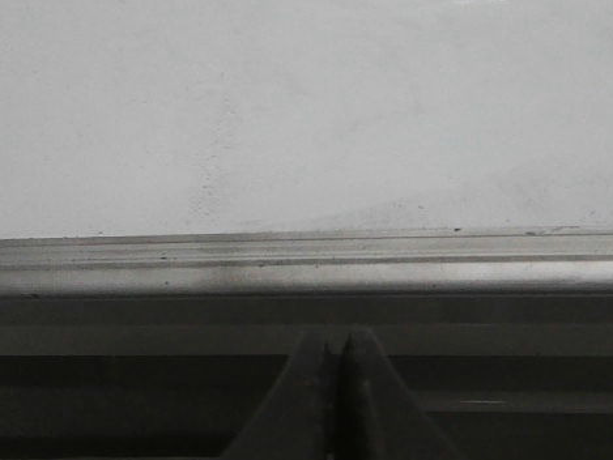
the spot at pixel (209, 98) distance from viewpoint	0.23 metres
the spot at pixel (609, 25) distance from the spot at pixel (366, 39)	0.08 metres
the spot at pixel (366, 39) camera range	0.22 metres
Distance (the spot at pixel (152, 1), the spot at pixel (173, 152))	0.06 metres
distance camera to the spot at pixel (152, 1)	0.23 metres
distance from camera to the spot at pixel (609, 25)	0.20 metres
